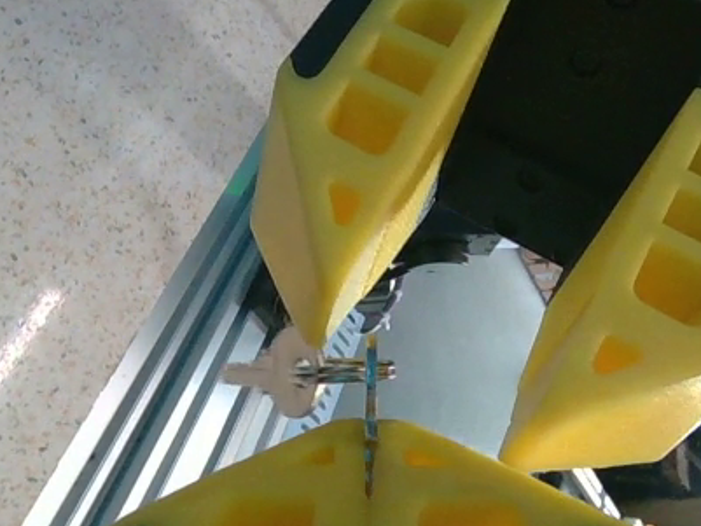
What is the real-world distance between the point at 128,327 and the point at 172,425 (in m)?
0.063

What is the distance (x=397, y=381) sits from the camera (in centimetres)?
59.7

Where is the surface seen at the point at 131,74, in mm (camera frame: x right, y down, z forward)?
(-127, -110, 389)

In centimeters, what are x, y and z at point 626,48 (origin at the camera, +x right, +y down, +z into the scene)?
(5.3, -4.1, 12.7)

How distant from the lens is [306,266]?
0.305 ft

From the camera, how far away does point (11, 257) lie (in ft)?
1.064

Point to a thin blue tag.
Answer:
(373, 383)

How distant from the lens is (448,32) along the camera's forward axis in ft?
0.381

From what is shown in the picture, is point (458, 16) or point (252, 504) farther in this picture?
point (458, 16)

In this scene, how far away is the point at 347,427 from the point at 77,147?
316 millimetres

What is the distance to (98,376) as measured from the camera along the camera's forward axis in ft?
1.175

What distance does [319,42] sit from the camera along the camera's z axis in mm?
106

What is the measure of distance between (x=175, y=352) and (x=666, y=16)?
0.338 meters

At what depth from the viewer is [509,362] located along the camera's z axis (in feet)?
2.622

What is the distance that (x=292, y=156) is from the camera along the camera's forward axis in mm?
97

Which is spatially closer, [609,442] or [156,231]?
[609,442]

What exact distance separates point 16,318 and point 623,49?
0.971 ft

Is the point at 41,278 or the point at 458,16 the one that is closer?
the point at 458,16

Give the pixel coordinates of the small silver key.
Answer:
(264, 380)
